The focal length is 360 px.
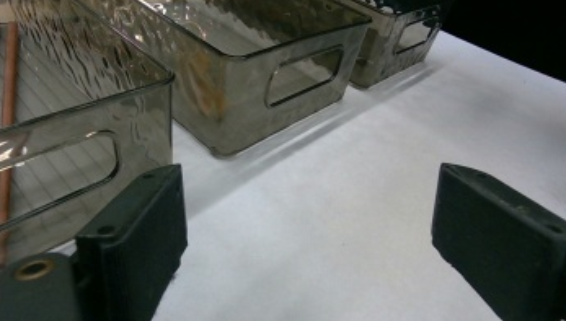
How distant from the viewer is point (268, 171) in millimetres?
243

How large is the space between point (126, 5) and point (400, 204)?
23.2cm

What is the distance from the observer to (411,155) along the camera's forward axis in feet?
0.94

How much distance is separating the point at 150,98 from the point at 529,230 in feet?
0.49

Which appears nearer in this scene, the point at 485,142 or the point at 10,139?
the point at 10,139

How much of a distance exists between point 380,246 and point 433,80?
0.26 meters

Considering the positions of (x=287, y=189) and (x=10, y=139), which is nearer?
(x=10, y=139)

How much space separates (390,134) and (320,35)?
11.3 centimetres

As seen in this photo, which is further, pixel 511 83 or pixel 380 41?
pixel 511 83

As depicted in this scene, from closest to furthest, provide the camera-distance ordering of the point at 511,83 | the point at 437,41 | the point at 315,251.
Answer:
1. the point at 315,251
2. the point at 511,83
3. the point at 437,41

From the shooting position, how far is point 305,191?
23.6 cm

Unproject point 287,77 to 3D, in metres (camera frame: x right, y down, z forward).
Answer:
(0.005, -0.080, 0.342)

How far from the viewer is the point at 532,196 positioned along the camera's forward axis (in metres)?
0.28

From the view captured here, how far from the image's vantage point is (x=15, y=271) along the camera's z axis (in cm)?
6.1

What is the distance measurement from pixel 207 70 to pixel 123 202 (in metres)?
0.14

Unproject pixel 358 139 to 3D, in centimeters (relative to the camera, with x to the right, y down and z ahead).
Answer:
(6.2, -1.7, 29.1)

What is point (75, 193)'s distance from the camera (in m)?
0.16

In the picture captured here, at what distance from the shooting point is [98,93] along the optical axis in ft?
0.80

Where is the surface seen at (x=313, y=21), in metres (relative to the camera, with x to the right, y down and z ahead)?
(0.028, -0.127, 0.323)

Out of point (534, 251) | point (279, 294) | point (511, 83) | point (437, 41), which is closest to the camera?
point (534, 251)

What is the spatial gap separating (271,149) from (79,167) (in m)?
0.12

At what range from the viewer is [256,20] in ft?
1.23

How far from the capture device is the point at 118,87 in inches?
8.54
